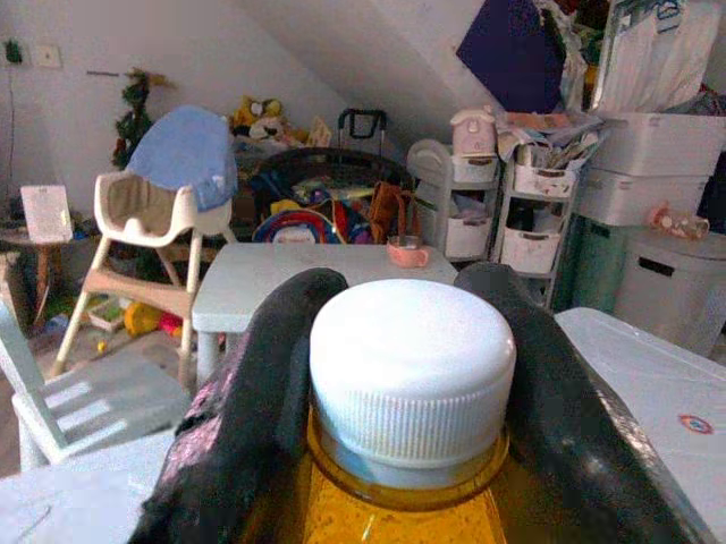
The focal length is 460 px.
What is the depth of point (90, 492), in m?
0.268
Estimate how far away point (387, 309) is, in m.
0.068
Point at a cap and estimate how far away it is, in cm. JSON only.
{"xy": [411, 364], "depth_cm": 5.8}
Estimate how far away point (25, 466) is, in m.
0.993
